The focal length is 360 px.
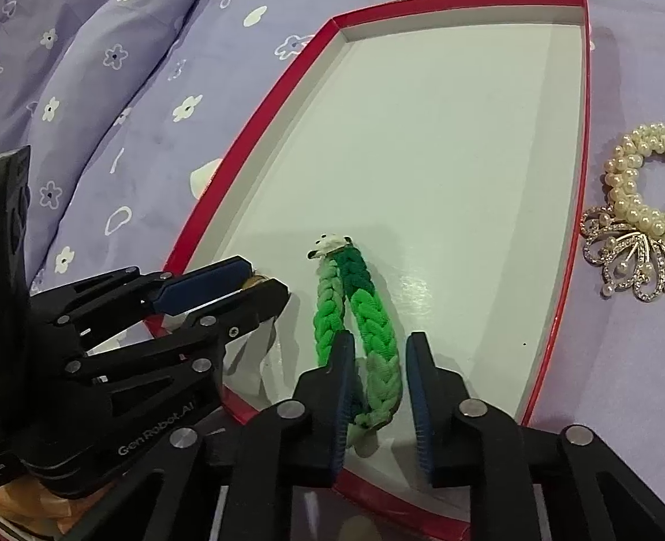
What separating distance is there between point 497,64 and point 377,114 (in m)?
0.083

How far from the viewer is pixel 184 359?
0.409ft

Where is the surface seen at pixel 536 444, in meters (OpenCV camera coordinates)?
(0.047, 0.042, 0.067)

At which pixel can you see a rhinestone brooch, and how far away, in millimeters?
[632,258], 99 millimeters

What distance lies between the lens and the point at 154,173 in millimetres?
321

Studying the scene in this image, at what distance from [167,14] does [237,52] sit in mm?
292

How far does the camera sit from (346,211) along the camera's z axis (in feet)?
0.602

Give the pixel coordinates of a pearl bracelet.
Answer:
(656, 182)

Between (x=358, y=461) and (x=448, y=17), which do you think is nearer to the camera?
(x=358, y=461)

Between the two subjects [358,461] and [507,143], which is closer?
[358,461]

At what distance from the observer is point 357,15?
0.241 meters

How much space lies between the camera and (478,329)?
12.4 centimetres

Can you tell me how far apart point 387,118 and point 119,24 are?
0.558 metres

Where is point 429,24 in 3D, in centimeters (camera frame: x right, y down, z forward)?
(6.8, -18.6, 21.5)

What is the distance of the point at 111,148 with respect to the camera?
0.437m

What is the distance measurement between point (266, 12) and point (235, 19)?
0.071 metres

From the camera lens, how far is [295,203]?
206 mm

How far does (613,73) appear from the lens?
0.128 meters

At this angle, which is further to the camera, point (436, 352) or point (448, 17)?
point (448, 17)

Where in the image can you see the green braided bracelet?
[361,315]
